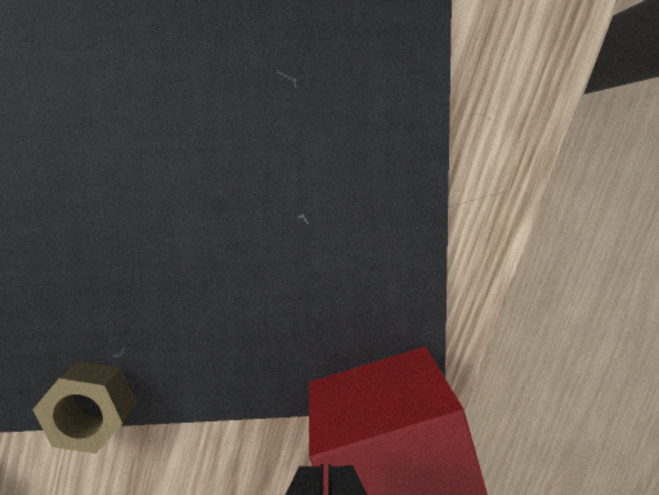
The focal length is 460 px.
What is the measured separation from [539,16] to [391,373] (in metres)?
0.13

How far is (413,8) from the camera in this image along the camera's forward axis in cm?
14.7

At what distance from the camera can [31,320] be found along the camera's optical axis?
0.16m

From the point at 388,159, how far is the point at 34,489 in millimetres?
183

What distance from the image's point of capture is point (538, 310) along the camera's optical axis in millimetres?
835

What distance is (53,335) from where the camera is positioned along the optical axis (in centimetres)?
16.3

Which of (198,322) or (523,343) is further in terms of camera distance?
(523,343)

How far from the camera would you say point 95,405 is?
0.17 metres

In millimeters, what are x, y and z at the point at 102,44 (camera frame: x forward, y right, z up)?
(145, -72, 64)

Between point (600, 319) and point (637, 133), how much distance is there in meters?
0.33

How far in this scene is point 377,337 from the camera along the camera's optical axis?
168 millimetres

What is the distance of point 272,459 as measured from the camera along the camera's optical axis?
17.8cm

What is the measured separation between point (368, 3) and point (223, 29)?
0.05 m

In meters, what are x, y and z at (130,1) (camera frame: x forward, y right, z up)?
(0.143, -0.062, 0.077)

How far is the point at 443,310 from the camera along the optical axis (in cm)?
16.7

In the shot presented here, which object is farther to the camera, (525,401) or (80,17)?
(525,401)
